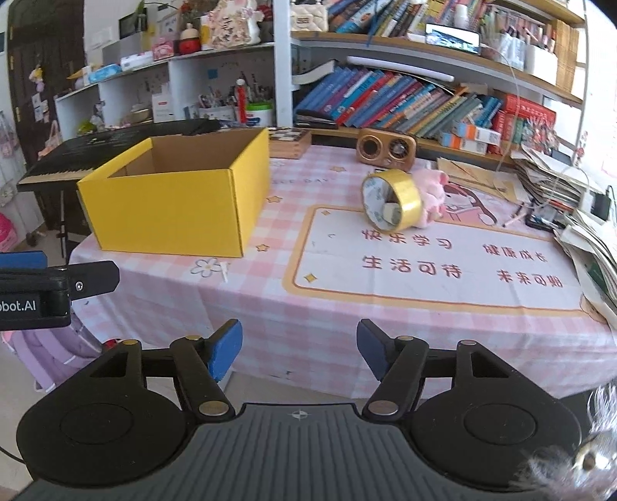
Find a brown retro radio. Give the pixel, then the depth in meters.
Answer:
(387, 148), 0.583 meters

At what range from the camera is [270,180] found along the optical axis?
0.505 m

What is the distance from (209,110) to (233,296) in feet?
2.722

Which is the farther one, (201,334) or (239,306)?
(201,334)

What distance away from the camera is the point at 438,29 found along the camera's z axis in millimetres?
510

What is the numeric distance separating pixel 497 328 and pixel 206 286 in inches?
13.07

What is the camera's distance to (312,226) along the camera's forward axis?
0.412m

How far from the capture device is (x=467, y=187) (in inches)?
21.85

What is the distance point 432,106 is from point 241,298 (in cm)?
75.3

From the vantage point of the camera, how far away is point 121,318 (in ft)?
1.422

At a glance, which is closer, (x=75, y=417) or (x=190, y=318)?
(x=75, y=417)

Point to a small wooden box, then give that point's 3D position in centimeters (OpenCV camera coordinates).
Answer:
(289, 142), at (-2.0, -26.2, 63.0)

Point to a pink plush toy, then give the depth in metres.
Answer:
(429, 193), 0.392 metres

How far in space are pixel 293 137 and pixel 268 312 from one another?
48.6cm

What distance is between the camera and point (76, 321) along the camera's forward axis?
2.601ft

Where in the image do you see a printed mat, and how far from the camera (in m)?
(444, 262), 0.346 m

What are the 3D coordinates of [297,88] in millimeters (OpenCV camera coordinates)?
(-3, -486, 734)

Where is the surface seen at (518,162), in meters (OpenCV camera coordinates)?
(0.601, -0.256, 0.583)

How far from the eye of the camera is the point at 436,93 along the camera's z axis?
657mm

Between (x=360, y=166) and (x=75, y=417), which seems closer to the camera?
(x=75, y=417)

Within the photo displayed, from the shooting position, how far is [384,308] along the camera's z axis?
0.287 meters
